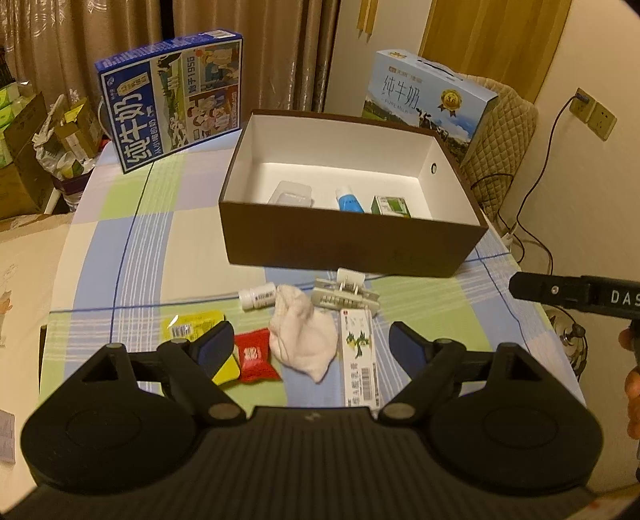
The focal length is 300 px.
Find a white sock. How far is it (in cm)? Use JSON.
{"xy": [302, 340], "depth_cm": 31.6}
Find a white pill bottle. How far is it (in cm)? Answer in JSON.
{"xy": [258, 295], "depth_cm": 36.2}
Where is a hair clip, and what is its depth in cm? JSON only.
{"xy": [345, 295], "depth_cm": 35.3}
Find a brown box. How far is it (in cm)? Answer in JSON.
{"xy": [348, 248], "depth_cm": 37.7}
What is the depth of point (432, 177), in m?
0.515
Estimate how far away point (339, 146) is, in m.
0.527
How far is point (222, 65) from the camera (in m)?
0.473
